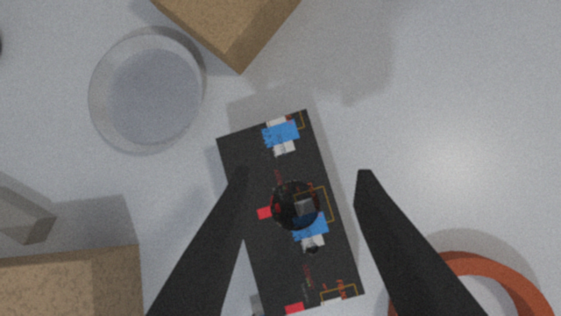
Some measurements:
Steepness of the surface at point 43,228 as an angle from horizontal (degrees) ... 90
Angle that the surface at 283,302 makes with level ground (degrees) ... 0
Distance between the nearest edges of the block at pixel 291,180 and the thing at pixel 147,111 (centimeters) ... 3
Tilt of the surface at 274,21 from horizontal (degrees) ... 90
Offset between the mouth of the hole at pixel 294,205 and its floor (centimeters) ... 2
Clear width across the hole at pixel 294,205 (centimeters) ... 3
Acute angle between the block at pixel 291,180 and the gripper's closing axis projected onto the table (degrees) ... 72
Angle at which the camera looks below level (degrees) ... 81
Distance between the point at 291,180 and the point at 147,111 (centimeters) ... 14
